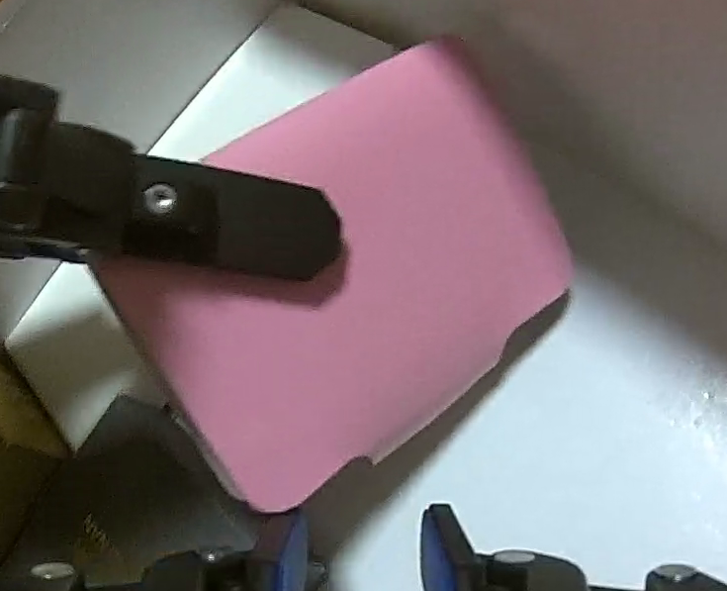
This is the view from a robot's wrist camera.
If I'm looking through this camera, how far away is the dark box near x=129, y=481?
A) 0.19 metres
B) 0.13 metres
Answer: A)
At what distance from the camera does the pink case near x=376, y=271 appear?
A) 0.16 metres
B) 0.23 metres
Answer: A)
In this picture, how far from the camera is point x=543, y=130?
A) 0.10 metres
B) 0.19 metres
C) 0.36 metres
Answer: B)
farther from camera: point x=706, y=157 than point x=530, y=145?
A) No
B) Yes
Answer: A)
